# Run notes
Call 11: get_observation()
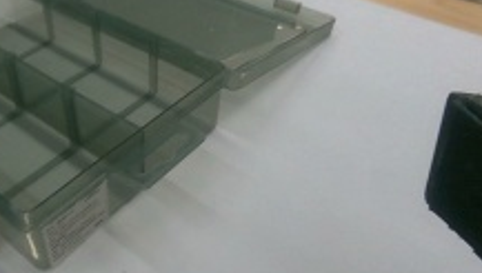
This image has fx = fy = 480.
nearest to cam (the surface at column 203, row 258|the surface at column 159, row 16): the surface at column 203, row 258
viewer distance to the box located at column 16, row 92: 0.26 m
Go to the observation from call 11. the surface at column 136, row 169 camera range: 0.22 m
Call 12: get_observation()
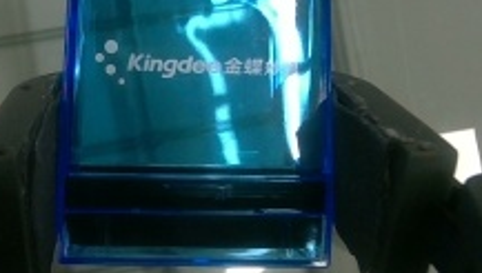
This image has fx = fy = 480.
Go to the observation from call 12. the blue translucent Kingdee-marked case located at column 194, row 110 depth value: 0.09 m
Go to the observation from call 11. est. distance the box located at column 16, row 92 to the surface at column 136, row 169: 0.10 m
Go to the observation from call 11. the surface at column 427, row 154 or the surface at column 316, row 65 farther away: the surface at column 316, row 65
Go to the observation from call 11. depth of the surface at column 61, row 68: 0.30 m
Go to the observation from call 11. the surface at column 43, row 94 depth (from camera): 0.24 m
